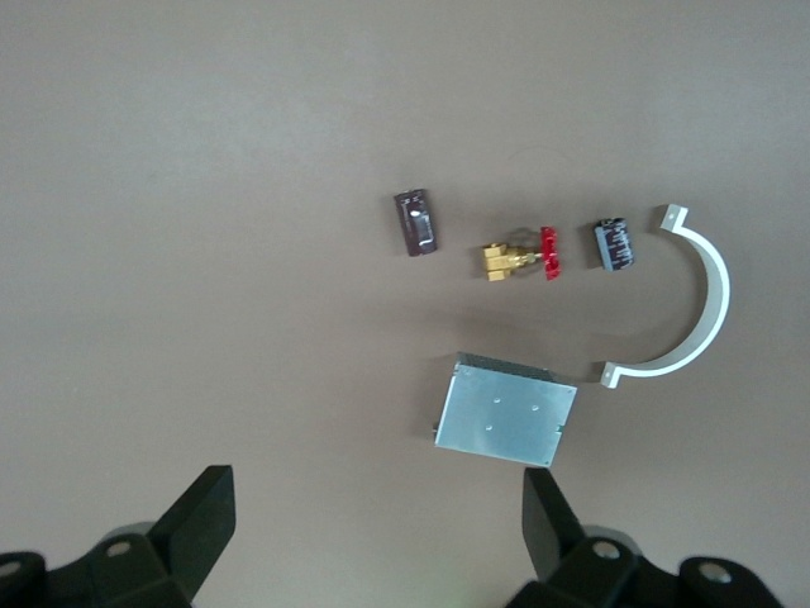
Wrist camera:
The wider of the capacitor and the metal box seen at (505, 417) in real life is the metal box.
Horizontal centring requires the capacitor to move toward the left.
Sliding the capacitor over to the metal box seen at (505, 417) would move it in the image in this vertical direction: down.
